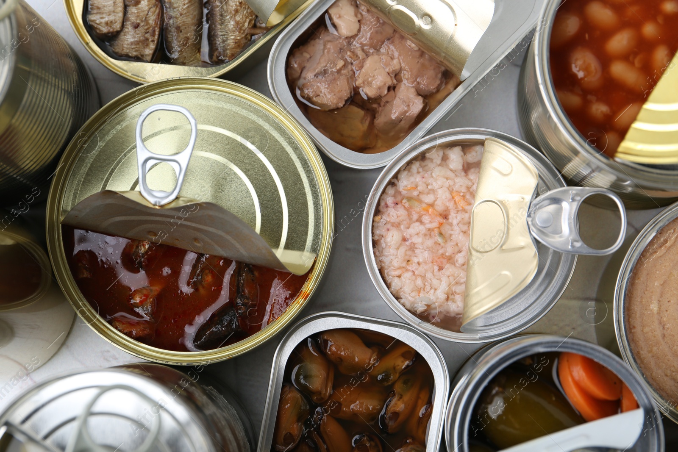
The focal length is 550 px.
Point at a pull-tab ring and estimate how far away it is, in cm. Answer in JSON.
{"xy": [158, 158], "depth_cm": 17.4}
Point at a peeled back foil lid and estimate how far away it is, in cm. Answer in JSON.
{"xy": [500, 230], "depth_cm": 21.1}
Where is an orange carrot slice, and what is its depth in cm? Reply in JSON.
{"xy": [582, 396], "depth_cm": 19.3}
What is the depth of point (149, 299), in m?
0.213
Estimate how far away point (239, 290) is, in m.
0.213
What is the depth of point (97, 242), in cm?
21.4
